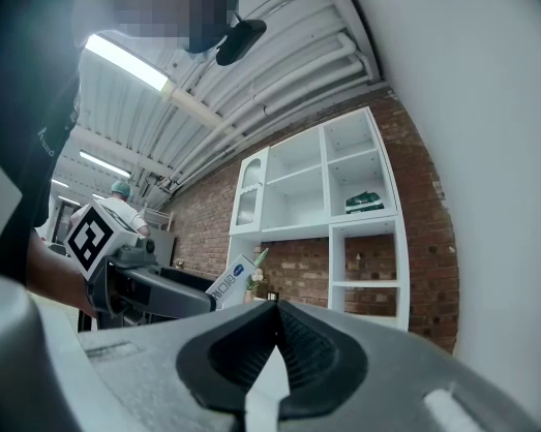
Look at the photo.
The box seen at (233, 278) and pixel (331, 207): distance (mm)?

645 millimeters.

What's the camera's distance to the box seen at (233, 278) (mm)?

159 millimeters.

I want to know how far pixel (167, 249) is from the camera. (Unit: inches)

101.4 inches.

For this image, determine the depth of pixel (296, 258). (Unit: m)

1.090 meters.

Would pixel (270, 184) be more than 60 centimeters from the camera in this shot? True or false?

True.

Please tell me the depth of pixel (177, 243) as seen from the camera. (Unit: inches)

106.5 inches.

